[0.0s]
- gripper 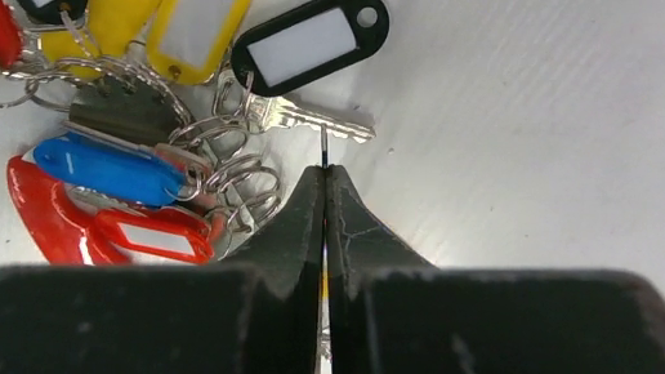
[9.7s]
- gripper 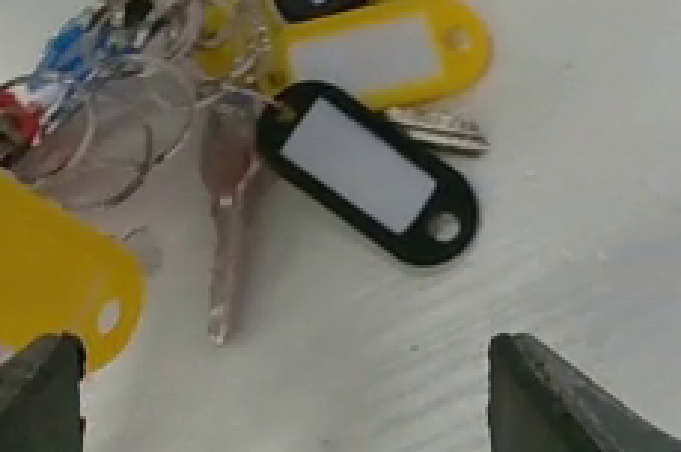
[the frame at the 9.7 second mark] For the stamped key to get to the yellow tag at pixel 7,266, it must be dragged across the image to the left.
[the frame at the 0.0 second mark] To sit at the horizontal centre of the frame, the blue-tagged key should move right.
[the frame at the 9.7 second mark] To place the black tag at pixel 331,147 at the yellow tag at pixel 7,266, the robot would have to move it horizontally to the left in the image.
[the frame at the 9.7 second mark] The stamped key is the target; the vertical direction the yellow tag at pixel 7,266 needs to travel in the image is up.
